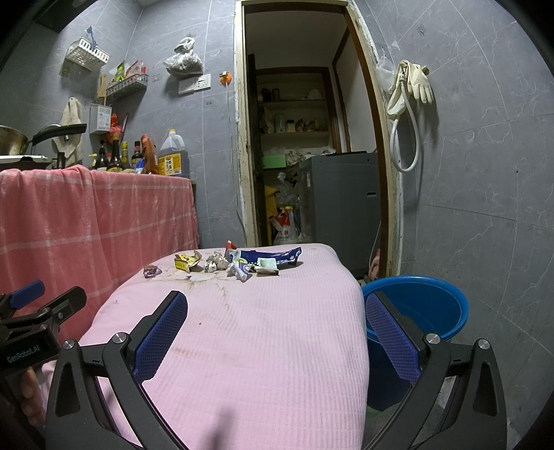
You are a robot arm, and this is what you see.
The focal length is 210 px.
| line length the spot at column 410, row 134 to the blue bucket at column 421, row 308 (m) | 0.821 |
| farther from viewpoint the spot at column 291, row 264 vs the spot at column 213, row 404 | spot at column 291, row 264 |
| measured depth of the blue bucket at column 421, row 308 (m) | 0.430 |
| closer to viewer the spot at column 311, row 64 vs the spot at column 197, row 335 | spot at column 197, row 335 |
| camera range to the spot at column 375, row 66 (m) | 0.778 |
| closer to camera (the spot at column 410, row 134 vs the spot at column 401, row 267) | spot at column 410, row 134 |
